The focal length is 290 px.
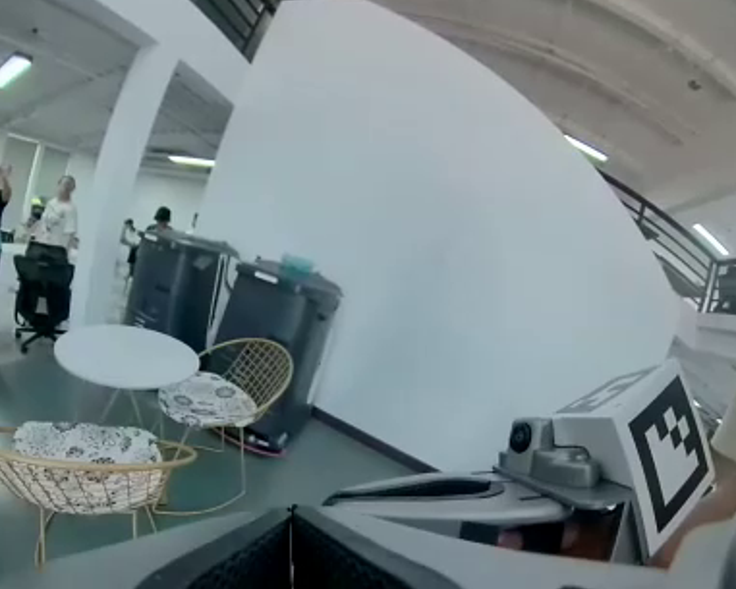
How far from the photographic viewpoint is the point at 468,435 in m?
1.922

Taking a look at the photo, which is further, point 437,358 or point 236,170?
point 236,170

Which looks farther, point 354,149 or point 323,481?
point 354,149

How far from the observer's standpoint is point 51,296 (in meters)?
1.574

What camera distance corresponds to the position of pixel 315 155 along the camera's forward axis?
2.251 meters

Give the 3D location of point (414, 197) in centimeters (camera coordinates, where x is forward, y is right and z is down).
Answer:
(209.9, 33.1, -67.3)

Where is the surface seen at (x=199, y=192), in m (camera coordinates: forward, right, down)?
(4.816, -2.972, -2.037)

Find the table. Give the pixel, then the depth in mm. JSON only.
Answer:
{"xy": [122, 354], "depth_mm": 728}

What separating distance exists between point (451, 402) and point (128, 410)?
83.88 inches

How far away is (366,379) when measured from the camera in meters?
2.093

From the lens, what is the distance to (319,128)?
226.1 cm

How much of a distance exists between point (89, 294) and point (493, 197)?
9.612 ft

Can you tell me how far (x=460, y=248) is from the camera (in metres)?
2.025

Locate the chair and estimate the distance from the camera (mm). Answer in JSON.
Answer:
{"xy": [82, 454], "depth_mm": 459}

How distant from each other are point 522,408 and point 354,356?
1.234m

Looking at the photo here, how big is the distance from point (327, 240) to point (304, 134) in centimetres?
93.6

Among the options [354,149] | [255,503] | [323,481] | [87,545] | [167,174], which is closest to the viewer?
[87,545]

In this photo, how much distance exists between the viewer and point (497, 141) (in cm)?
201.7

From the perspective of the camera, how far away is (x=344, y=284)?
2.155 m
